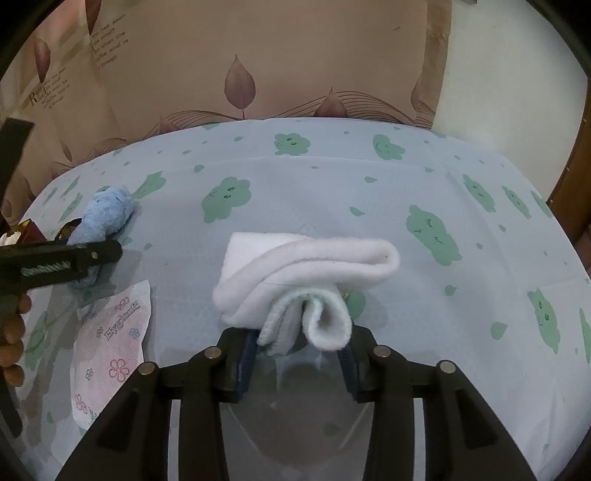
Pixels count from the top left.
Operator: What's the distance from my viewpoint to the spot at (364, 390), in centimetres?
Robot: 6.2 centimetres
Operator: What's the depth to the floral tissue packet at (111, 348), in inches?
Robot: 4.3 inches
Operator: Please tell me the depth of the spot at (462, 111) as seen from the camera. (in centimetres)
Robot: 26.3 centimetres
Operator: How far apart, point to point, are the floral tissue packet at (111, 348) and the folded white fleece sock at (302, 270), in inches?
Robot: 5.8 inches
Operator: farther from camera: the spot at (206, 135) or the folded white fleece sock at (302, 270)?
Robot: the spot at (206, 135)
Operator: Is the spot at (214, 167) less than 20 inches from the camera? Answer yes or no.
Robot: yes
